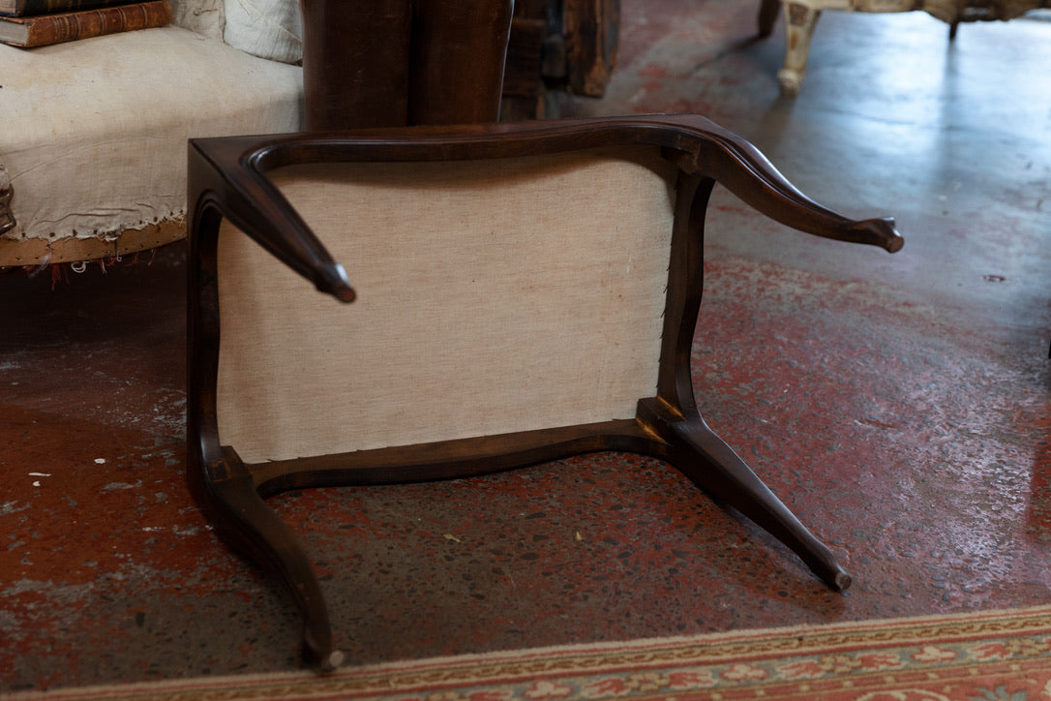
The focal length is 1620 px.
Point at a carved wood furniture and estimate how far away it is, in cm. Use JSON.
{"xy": [462, 316], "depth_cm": 179.4}
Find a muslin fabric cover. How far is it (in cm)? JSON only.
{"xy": [447, 305], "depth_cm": 178.2}
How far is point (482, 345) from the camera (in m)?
1.821
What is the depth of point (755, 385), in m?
2.166
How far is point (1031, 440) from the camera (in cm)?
205.4
